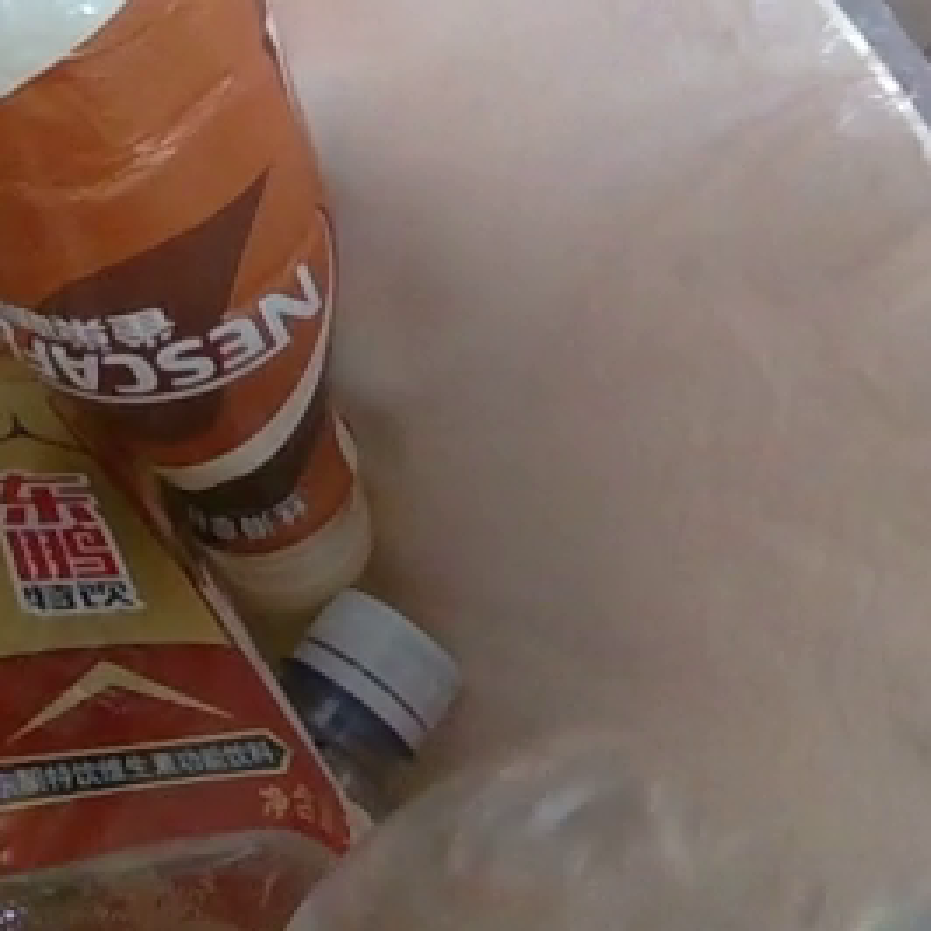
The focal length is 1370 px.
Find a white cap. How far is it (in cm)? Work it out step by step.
Position in the image: (376, 659)
Endpoints: (319, 615), (445, 710)
Apparent size = √((445 − 319)² + (710 − 615)²) = 158 px
True size ≈ 3.1 cm
Distance = focal length × true size ÷ apparent size = 1370 × 3.1 ÷ 158 = 26.9 cm
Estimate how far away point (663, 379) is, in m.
0.208
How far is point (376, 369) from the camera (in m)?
0.261
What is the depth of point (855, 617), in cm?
17.7
